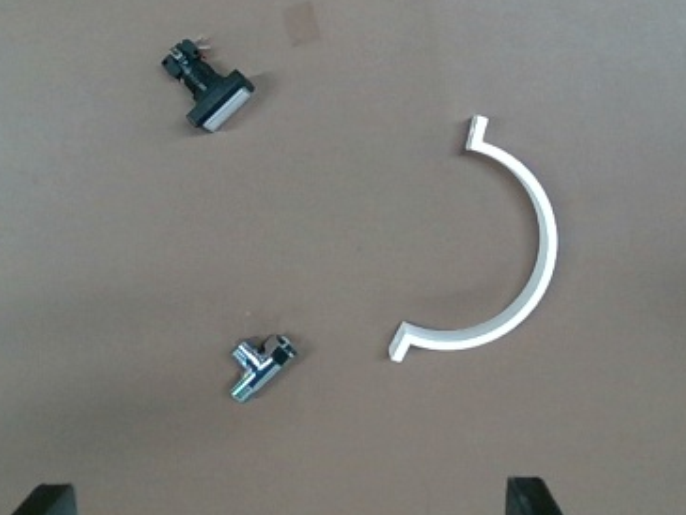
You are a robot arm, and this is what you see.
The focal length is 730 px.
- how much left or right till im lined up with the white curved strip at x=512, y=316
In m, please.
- 0.140 metres to the right.
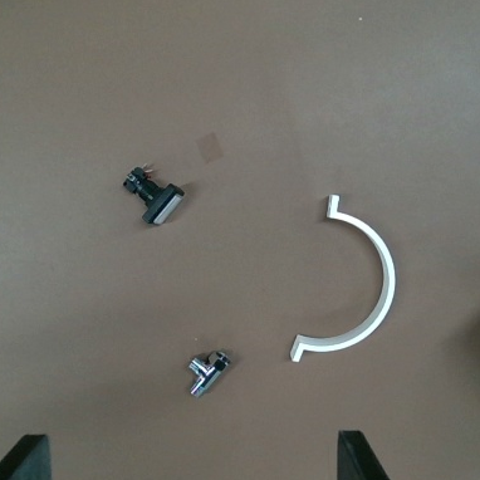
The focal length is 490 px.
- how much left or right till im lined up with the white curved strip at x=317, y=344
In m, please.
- 0.113 metres to the right.
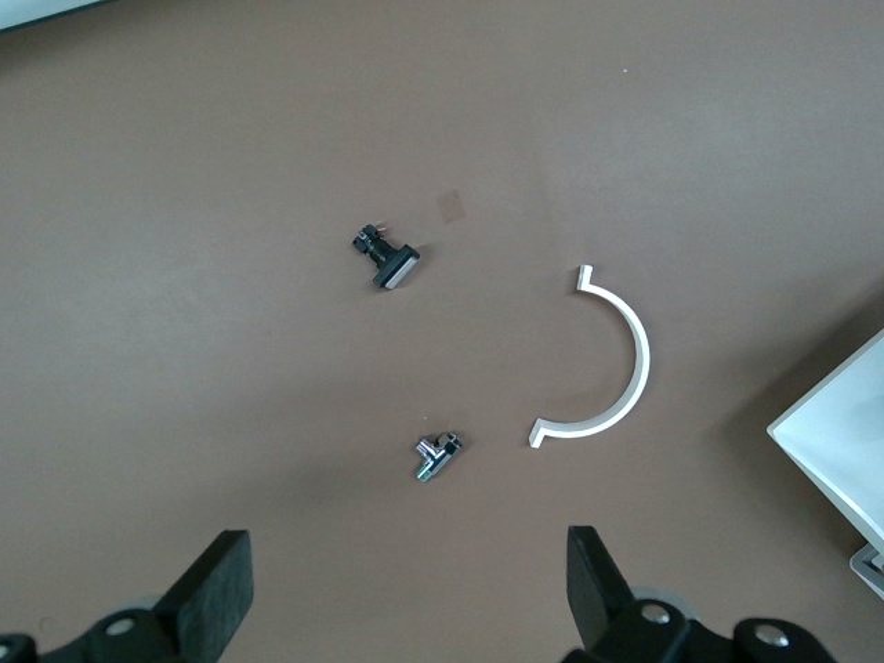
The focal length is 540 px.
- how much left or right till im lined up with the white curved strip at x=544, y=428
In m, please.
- 0.112 metres to the right.
